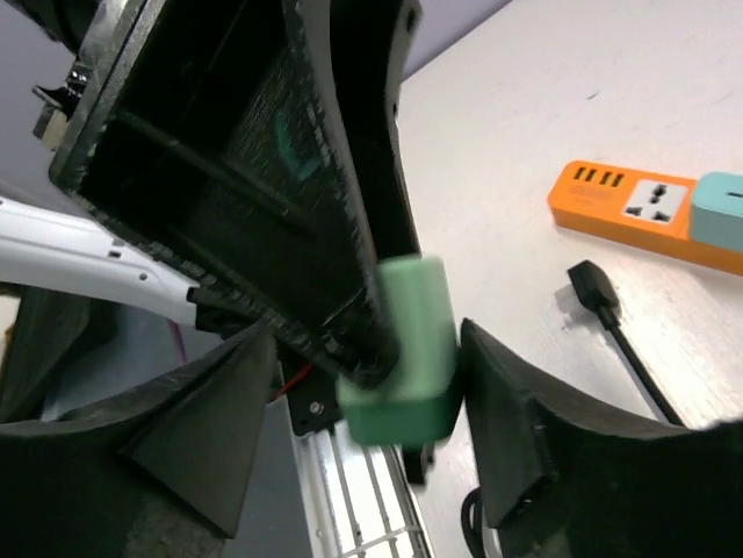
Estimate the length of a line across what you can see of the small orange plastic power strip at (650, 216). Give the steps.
True size ≈ 5.6 cm
Edge pixels: (642, 247), (662, 174)
Size in the image = √((662 − 642)² + (247 − 174)²) = 76 px
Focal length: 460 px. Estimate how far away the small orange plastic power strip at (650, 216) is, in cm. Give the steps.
Distance from the camera = focal length × true size ÷ size in the image = 460 × 5.6 ÷ 76 = 33.9 cm
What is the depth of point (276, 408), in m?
0.467
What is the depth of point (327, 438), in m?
0.420
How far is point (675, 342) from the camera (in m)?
0.312
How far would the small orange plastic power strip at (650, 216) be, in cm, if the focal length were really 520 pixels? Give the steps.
Distance from the camera = focal length × true size ÷ size in the image = 520 × 5.6 ÷ 76 = 38.3 cm
